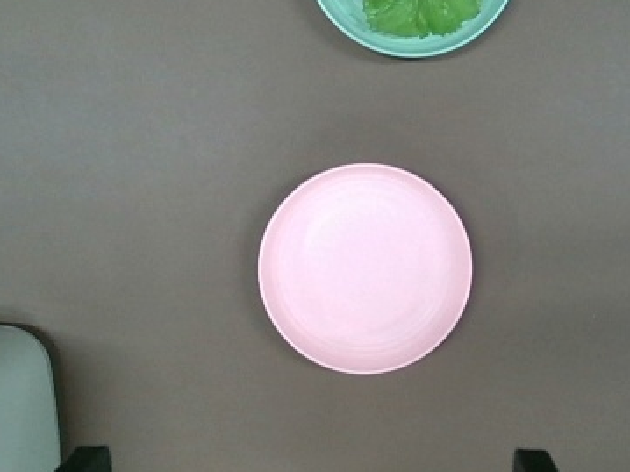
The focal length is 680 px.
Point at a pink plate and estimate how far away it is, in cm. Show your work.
Pixel: (367, 265)
Opposite edges: (258, 268), (471, 268)
Size in pixels = 471 - 258 = 213 px
Actual size ~ 19.9 cm
Depth = focal length * actual size / size in pixels = 680 * 19.9 / 213 = 63.5 cm
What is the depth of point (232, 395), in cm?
66.7
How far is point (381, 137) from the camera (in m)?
0.651
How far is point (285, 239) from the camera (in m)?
0.641
